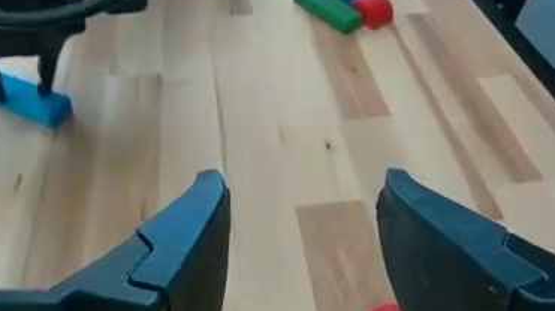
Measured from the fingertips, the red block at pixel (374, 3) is 384mm away.
